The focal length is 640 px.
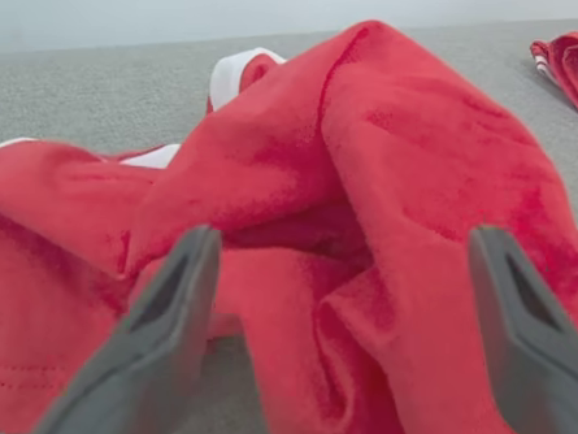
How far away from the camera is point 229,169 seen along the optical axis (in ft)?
0.579

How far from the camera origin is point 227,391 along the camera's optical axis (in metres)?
0.199

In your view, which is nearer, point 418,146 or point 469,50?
point 418,146

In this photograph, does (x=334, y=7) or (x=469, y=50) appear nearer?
(x=469, y=50)

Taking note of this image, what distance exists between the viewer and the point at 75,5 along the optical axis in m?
0.475

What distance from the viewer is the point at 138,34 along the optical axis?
1.680 ft

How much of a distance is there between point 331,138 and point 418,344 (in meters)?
0.057

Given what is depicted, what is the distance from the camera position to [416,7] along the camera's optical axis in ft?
2.081

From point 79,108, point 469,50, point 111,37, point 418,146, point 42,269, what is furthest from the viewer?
point 111,37

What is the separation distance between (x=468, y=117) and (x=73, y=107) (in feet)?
0.676

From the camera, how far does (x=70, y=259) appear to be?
0.194 m

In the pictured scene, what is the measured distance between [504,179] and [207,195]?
0.082 m

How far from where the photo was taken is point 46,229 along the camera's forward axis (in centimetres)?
17.7

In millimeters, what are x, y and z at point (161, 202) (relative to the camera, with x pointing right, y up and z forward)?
(-34, 4, 176)

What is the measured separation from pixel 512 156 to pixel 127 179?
114mm

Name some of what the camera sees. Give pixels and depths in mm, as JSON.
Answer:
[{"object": "garment", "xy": [350, 159], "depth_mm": 152}]

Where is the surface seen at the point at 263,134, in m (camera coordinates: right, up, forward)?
(-0.007, 0.023, 0.174)

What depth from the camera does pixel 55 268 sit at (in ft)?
0.629
